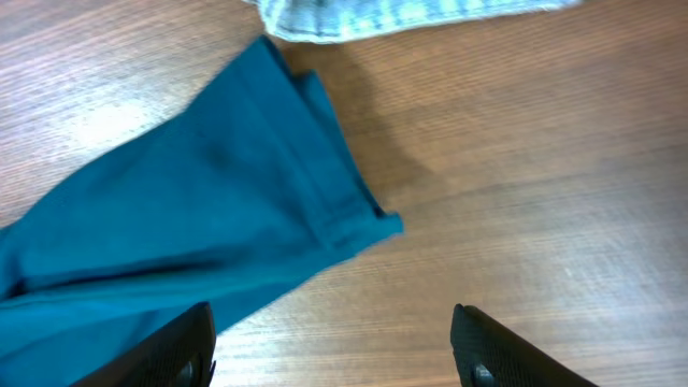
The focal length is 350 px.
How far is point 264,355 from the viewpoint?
240mm

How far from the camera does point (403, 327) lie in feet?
0.719

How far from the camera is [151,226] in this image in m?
0.218

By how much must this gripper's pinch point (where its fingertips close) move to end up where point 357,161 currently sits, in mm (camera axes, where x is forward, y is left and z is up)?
(100, -9, 52)

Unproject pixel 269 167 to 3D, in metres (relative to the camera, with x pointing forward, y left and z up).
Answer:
(0.196, 0.040, 0.014)

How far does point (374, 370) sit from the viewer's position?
9.09 inches

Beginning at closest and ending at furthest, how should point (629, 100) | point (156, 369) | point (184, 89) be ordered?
point (156, 369)
point (629, 100)
point (184, 89)

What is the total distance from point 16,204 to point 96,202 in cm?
6.8

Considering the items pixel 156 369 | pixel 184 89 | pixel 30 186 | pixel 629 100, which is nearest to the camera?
pixel 156 369

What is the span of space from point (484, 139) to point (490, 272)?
7.8 cm

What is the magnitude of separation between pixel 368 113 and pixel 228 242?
114 mm

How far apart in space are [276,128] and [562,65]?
0.147 meters

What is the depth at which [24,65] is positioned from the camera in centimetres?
20.8

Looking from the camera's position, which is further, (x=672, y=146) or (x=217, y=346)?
(x=217, y=346)

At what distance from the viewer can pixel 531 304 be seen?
0.203 meters

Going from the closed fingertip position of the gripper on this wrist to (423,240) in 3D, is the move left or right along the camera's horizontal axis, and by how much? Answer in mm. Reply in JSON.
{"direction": "right", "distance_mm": 48}

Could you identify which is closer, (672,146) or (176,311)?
(672,146)

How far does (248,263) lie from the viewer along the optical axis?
0.216m

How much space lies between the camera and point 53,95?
21.1cm

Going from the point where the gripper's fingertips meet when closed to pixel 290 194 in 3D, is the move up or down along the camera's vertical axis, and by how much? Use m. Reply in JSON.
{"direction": "up", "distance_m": 0.034}

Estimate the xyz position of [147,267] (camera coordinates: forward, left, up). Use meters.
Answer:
(0.226, 0.126, -0.049)

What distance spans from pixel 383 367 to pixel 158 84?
224 millimetres

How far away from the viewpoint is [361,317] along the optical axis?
222mm

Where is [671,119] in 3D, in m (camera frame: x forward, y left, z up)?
(0.168, -0.161, 0.035)

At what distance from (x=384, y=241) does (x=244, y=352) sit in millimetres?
130

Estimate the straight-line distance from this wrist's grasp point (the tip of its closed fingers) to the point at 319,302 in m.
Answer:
0.134

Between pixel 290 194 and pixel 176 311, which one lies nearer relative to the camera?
pixel 290 194
